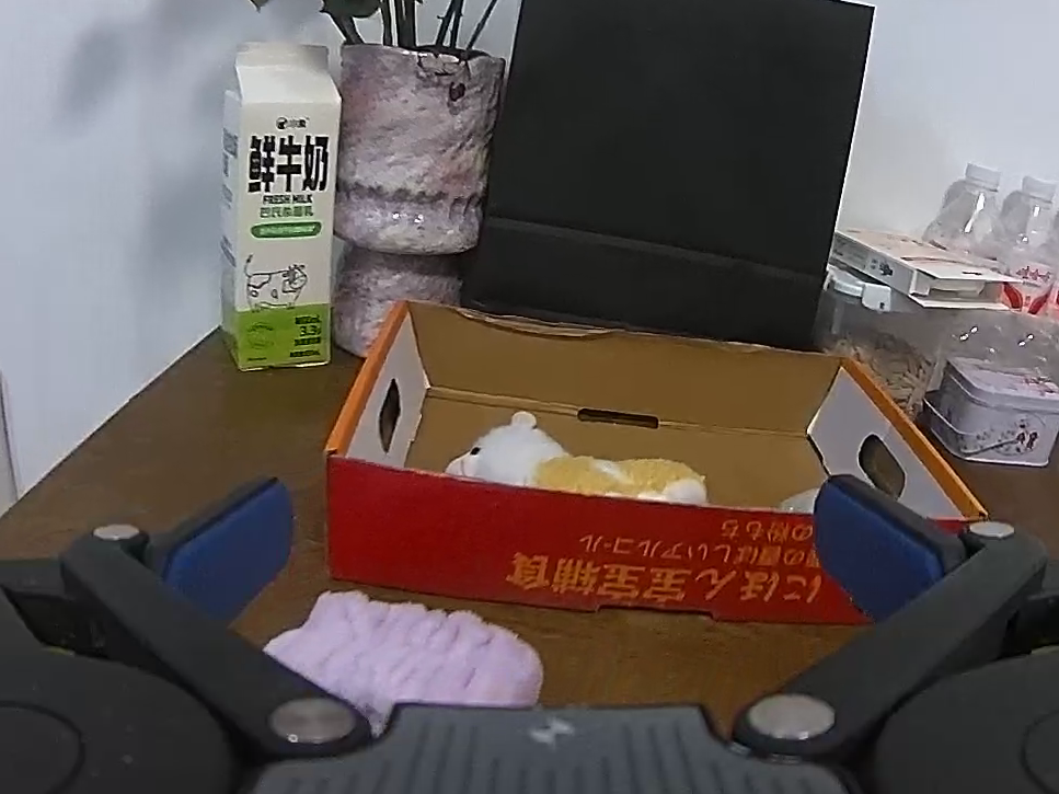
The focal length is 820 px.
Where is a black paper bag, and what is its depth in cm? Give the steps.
Pixel: (670, 146)
Edges: (498, 122), (841, 189)
Apparent size = sqrt((841 - 498)**2 + (189 - 122)**2) = 349 px
True size ~ 25.0 cm
Distance from the camera = focal length * true size / apparent size = 820 * 25.0 / 349 = 58.7 cm
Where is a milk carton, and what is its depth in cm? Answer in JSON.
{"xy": [281, 106], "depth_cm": 52.4}
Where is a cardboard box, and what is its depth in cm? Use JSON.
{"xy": [768, 423], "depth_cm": 58.9}
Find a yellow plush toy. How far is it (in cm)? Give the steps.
Pixel: (518, 452)
Edges: (478, 443), (696, 471)
Apparent size = sqrt((696 - 478)**2 + (471 - 443)**2) = 220 px
True size ~ 11.7 cm
Distance from the camera = focal length * true size / apparent size = 820 * 11.7 / 220 = 43.6 cm
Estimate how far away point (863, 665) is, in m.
0.067
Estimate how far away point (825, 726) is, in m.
0.058
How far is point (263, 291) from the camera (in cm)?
55.6
